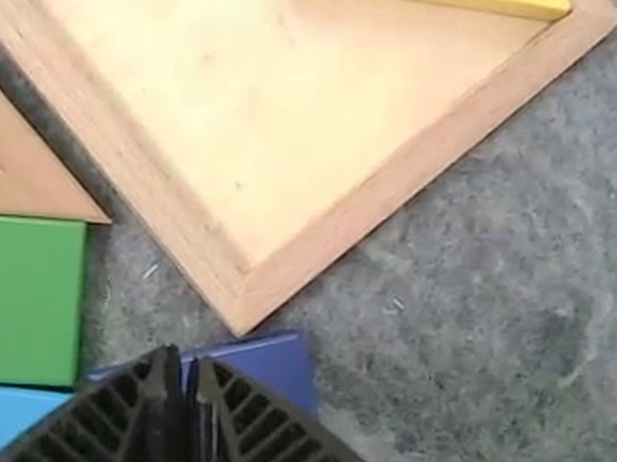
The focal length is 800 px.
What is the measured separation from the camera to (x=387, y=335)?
20.3 centimetres

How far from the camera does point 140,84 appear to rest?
19.0 centimetres

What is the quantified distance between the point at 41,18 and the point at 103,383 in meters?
0.10

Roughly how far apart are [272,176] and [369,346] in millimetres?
49

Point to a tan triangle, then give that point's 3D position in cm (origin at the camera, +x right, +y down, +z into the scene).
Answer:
(7,154), at (-6.8, -1.7, 17.7)

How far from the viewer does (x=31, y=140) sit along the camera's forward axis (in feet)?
0.58

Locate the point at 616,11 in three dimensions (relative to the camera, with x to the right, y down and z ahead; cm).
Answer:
(7.8, -5.6, 21.6)

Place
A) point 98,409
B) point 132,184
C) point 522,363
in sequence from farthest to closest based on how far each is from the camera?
point 522,363 > point 132,184 > point 98,409

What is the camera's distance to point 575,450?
0.697ft

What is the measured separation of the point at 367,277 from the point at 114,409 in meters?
0.10

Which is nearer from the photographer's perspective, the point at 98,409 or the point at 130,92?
the point at 98,409

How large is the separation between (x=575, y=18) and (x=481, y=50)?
0.02 metres

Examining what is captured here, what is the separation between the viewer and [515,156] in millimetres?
214

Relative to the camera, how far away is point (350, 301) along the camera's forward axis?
0.662 ft

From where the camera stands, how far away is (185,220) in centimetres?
18.7

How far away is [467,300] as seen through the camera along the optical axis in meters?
0.21

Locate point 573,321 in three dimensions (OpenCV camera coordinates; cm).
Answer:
(6.7, 2.3, 21.5)
